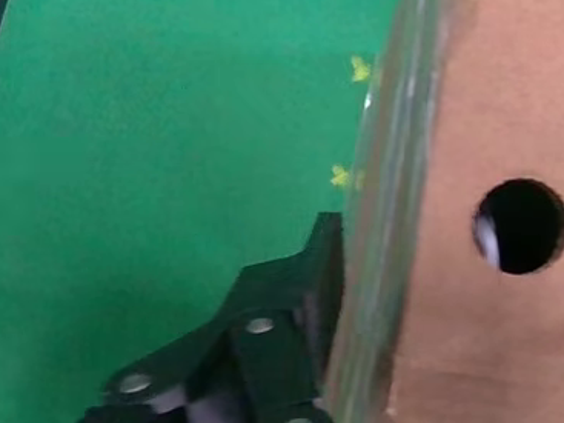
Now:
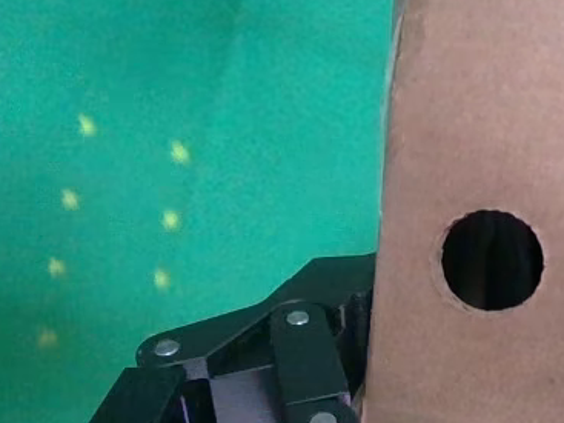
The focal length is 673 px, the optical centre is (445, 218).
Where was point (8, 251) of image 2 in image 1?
[246, 263]
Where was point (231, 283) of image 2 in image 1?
hidden
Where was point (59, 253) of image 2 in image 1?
hidden
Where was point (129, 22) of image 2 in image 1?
out of view
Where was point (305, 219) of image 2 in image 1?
out of view
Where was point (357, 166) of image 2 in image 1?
out of view
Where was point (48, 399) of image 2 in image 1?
out of view
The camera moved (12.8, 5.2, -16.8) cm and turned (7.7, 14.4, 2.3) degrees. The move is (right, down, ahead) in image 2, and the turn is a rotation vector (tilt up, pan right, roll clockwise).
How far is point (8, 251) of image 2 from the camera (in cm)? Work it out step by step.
Same point in image 1: (246, 263)
Lens distortion: small
Without the rotation = (246, 263) rotated by (-7.7, -14.4, -2.3) degrees = (40, 380)
Disparity in y = 380 − 251 = 129 px
Pixels from centre = 380 − 218 = 162 px
Depth = (focal length × move down − pixels from centre × move ahead) ÷ disparity = (673 × 5.2 − 162 × (-16.8)) ÷ 129 = (3499.6 − (-2721.6)) ÷ 129 = 6221.2 ÷ 129 = 48.2 cm
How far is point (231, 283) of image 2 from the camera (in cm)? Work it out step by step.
Same point in image 1: hidden, so can't triangulate
Depth ≈ 54.4 cm
